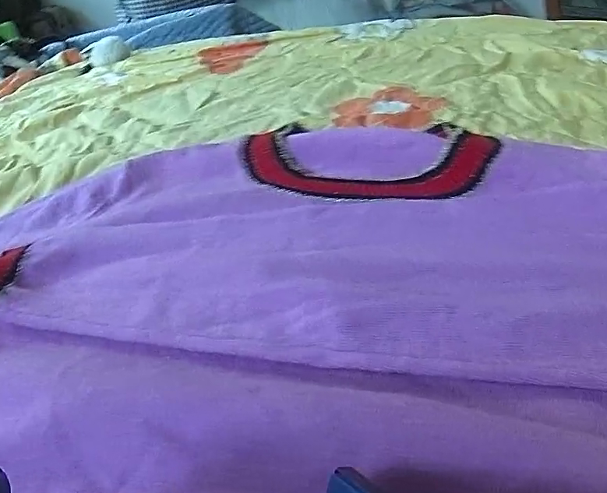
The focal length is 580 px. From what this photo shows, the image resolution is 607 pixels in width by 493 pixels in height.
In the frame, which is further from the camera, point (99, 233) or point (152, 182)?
point (152, 182)

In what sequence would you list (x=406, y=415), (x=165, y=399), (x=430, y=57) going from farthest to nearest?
(x=430, y=57), (x=165, y=399), (x=406, y=415)

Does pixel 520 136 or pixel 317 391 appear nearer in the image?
pixel 317 391

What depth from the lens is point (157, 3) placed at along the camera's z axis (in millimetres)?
1909

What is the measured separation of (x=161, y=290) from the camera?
28.1 cm

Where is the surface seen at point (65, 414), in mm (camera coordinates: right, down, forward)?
(-95, 67, 213)

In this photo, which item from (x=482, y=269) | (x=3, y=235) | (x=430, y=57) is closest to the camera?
(x=482, y=269)

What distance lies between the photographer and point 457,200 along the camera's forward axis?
305mm

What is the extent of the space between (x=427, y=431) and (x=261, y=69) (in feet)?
1.721

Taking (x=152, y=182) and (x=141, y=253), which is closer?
(x=141, y=253)

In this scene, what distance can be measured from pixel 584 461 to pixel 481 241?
134mm

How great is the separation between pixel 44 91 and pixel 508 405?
780mm

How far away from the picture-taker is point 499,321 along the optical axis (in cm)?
22.2

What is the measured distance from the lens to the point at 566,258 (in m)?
0.247

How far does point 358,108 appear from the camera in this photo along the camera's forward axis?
0.471m

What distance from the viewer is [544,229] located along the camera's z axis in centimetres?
27.0

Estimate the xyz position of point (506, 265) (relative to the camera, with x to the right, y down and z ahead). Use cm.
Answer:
(9.1, 0.6, 25.1)

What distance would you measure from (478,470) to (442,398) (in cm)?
3.8

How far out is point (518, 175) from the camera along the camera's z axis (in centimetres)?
31.6

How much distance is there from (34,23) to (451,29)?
259.6 cm

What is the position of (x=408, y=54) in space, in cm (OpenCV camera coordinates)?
(11.7, -20.3, 59.2)

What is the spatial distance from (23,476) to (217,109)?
16.12 inches

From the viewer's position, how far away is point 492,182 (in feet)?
1.035
